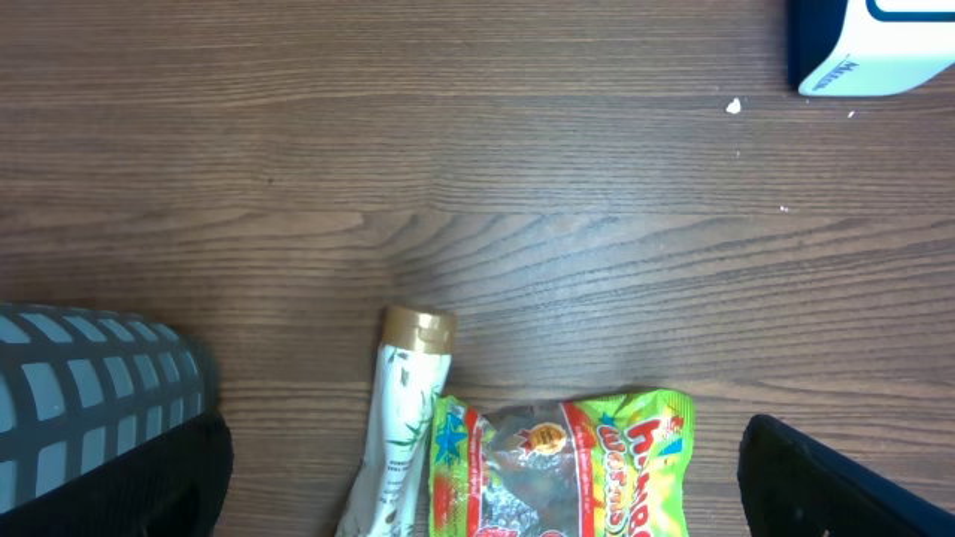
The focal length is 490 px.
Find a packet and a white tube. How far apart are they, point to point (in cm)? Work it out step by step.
Packet: at (552, 469), depth ≈ 30.6 cm
White tube: at (420, 330), depth ≈ 30.3 cm
Difference in the image plane ≈ 12.2 cm
Depth difference = 30.6 - 30.3 = 0.3 cm
Distance = √(difference in the image plane² + depth difference²) = √(12.2² + 0.3²) = 12.2 cm
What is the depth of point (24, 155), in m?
0.355
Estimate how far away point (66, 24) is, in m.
0.362
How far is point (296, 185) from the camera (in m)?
0.356
